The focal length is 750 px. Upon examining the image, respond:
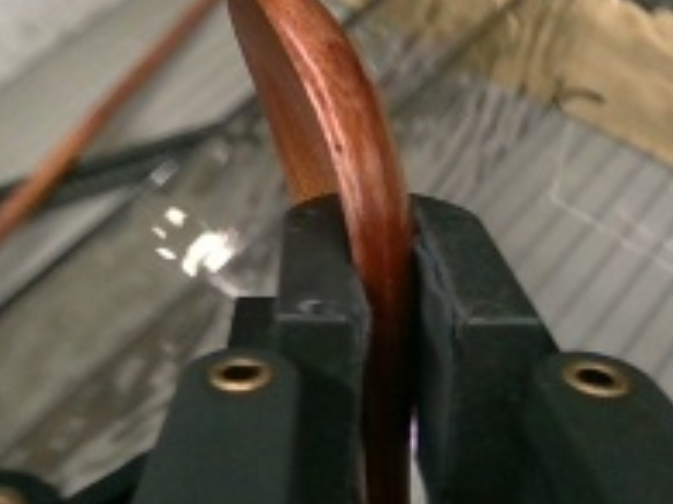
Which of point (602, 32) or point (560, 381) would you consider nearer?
point (560, 381)

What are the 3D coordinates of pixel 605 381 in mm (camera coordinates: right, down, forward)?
(24, 12, 70)

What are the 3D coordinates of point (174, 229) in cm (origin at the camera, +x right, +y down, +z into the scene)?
(-4.1, -0.6, 18.5)

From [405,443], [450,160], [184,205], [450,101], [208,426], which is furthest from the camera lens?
[450,160]

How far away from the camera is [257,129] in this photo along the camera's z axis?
0.618ft

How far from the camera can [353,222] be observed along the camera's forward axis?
0.087 meters

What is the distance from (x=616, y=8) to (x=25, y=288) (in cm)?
19.7

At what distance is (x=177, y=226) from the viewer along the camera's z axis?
185mm

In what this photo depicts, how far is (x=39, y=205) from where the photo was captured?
0.857 ft

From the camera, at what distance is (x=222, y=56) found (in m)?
0.301

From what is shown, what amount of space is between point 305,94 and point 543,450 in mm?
48

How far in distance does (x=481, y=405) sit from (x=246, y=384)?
0.075ft

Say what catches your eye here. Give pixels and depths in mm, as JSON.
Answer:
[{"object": "wooden spoon", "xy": [329, 112], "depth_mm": 88}]

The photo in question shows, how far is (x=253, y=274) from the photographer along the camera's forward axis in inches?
8.73

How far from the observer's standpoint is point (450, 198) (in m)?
0.252

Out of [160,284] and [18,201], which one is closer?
[160,284]

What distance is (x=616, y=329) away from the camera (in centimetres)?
22.8

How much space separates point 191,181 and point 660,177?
16.4 centimetres
